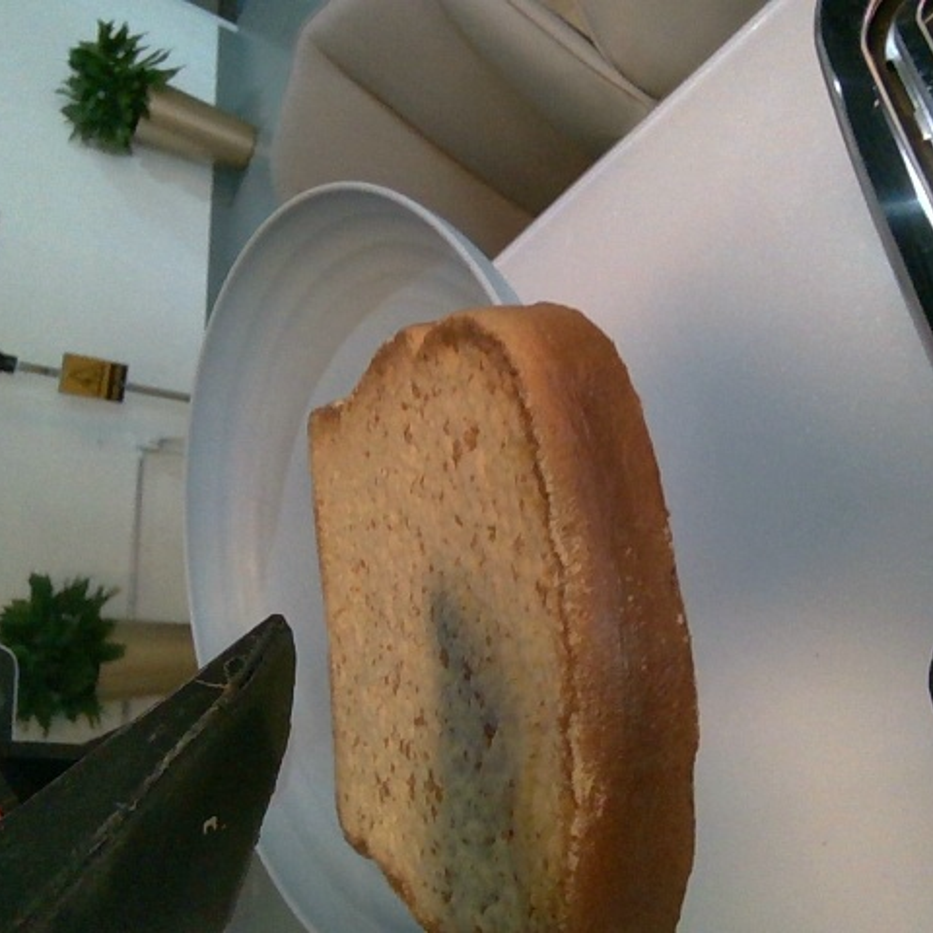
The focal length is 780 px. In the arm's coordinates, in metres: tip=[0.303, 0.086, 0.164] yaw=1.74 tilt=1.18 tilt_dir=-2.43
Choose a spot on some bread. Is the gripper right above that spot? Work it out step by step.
Bread: pixel (492, 621)
Where the gripper would land: (608, 648)
Gap right in the image ≈ -0.021 m
Gap up in the image ≈ 0.006 m
Image right, in the arm's axes = (cos(yaw), sin(yaw)) = (cos(1.74), sin(1.74)) = (-0.168, 0.986)
Image up, in the arm's axes = (-sin(yaw), cos(yaw)) = (-0.986, -0.168)
Move = gap right · image right + gap up · image up = -0.021 · (-0.168, 0.986) + 0.006 · (-0.986, -0.168) = (-0.002, -0.022) m
Goal = tip + move = (0.303, 0.086) + (-0.002, -0.022) = (0.301, 0.064) m
Length of the move = √((-0.002)² + (-0.022)²) = 0.022 m
Lined up (within 0.02 m)? 0.022 ≥ 0.02, so no
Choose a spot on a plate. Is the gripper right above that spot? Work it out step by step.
Plate: pixel (267, 428)
Where the gripper would land: (608, 648)
Gap right in the image ≈ -0.179 m
Gap up in the image ≈ 0.100 m
Image right, in the arm's axes = (cos(yaw), sin(yaw)) = (cos(1.74), sin(1.74)) = (-0.168, 0.986)
Image up, in the arm's axes = (-sin(yaw), cos(yaw)) = (-0.986, -0.168)
Move = gap right · image right + gap up · image up = -0.179 · (-0.168, 0.986) + 0.100 · (-0.986, -0.168) = (-0.069, -0.193) m
Goal = tip + move = (0.303, 0.086) + (-0.069, -0.193) = (0.234, -0.107) m
Length of the move = √((-0.069)² + (-0.193)²) = 0.205 m
Lined up (within 0.02 m)? 0.205 ≥ 0.02, so no
